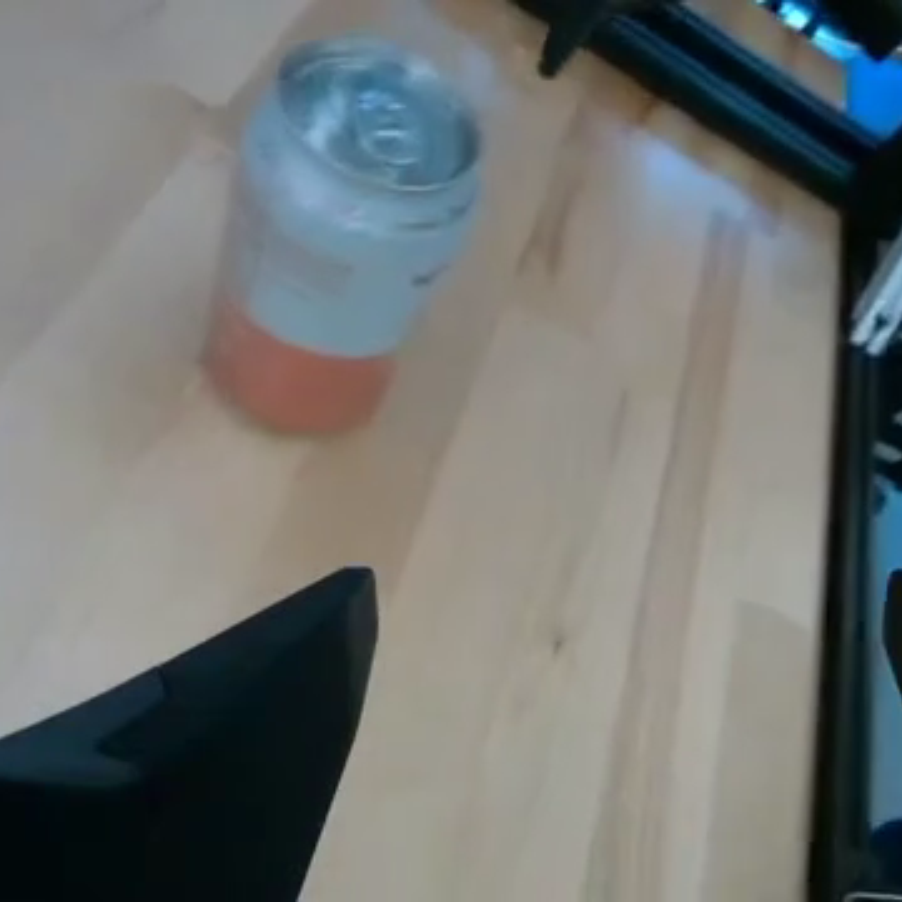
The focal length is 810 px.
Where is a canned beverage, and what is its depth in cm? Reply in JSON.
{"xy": [359, 146], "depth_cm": 20.8}
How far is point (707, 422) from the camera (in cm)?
38.8
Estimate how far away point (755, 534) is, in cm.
37.3
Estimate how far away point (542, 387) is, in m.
0.352
